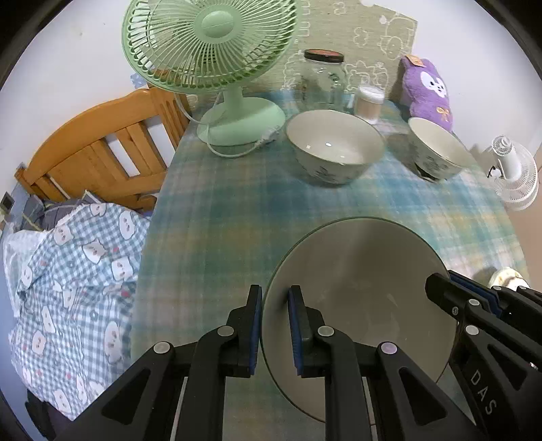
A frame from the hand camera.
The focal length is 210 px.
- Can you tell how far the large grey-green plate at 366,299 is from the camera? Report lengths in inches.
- 5.5 inches
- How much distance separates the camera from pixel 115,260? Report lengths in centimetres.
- 46.5 centimetres
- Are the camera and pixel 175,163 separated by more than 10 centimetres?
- yes
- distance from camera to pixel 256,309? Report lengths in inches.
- 3.8 inches
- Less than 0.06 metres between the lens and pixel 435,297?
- no
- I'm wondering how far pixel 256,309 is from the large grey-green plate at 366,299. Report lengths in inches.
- 3.5 inches
